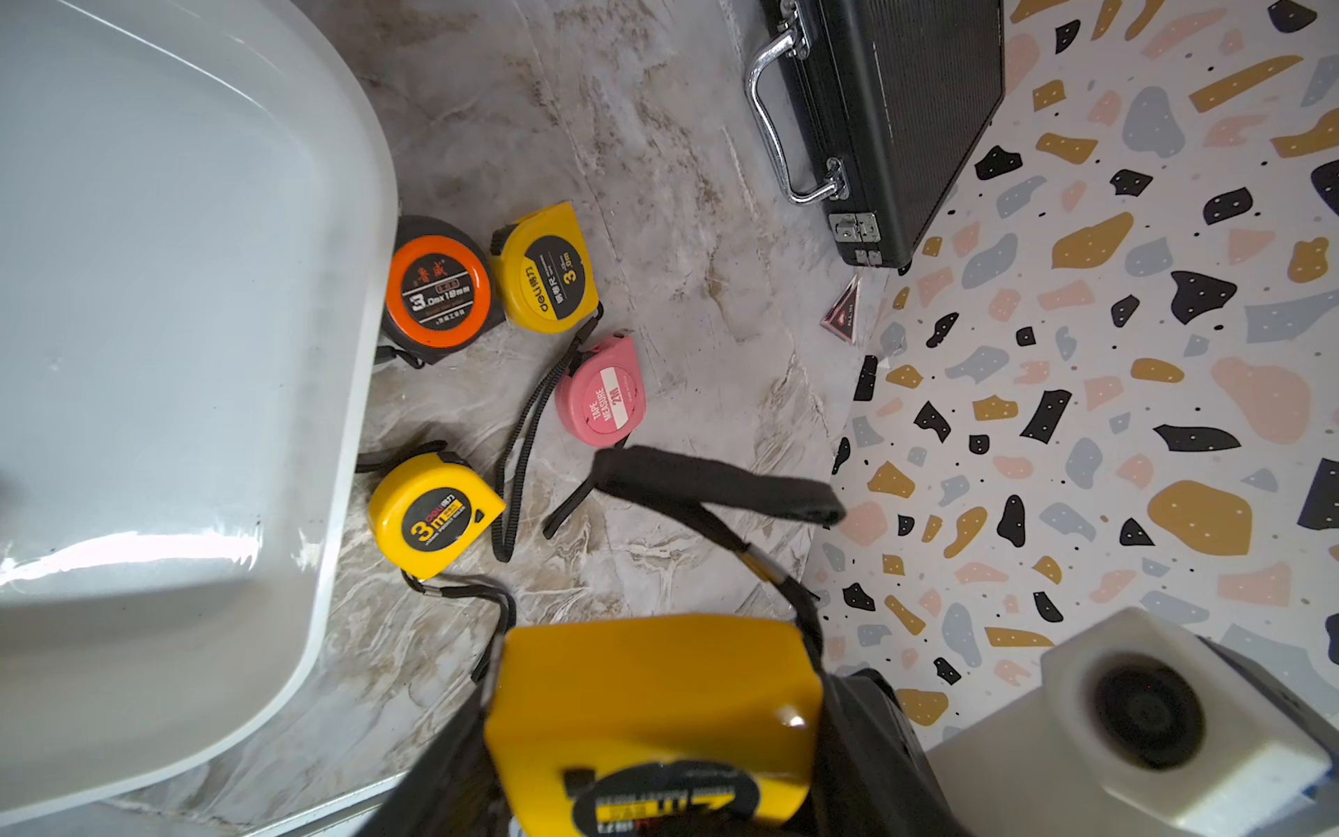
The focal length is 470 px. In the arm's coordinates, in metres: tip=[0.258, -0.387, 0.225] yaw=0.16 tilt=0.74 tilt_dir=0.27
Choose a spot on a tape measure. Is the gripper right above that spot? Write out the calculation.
Tape measure: at (541, 259)
Going straight down, the gripper lands at: (662, 702)
Offset right in the image ≈ 0.078 m, after correcting for the viewing angle (in raw pixels, the point is left of the landing spot)
Offset up in the image ≈ 0.069 m
Image right, in the arm's axes = (cos(yaw), sin(yaw)) = (cos(0.16), sin(0.16)) = (0.987, 0.159)
Image up, in the arm's axes = (-sin(yaw), cos(yaw)) = (-0.159, 0.987)
Move = offset right × image right + offset up × image up = 0.078 × (0.987, 0.159) + 0.069 × (-0.159, 0.987) = (0.066, 0.081) m
New position = tip + move = (0.258, -0.387) + (0.066, 0.081) = (0.324, -0.306) m
Distance to move = √(0.066² + 0.081²) = 0.104 m
Lined up (within 0.02 m)? 0.104 ≥ 0.02, so no
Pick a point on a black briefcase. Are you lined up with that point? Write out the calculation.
Black briefcase: at (895, 68)
Going straight down, the gripper lands at: (662, 702)
Offset right in the image ≈ 0.327 m
Offset up in the image ≈ 0.174 m
Image right, in the arm's axes = (cos(yaw), sin(yaw)) = (cos(0.16), sin(0.16)) = (0.987, 0.159)
Image up, in the arm's axes = (-sin(yaw), cos(yaw)) = (-0.159, 0.987)
Move = offset right × image right + offset up × image up = 0.327 × (0.987, 0.159) + 0.174 × (-0.159, 0.987) = (0.295, 0.224) m
New position = tip + move = (0.258, -0.387) + (0.295, 0.224) = (0.553, -0.163) m
Distance to move = √(0.295² + 0.224²) = 0.370 m
Lined up (within 0.02 m)? 0.370 ≥ 0.02, so no
